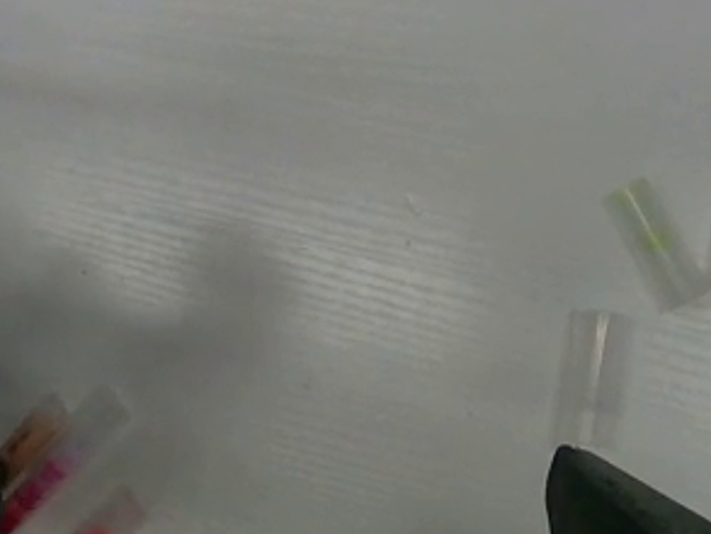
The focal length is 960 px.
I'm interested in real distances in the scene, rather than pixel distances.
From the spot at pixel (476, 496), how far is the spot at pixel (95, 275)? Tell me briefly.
The distance is about 15.2 centimeters.
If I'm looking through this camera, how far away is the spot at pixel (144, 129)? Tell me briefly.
About 33.8 centimeters.
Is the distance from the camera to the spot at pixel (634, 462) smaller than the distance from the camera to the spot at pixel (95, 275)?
yes
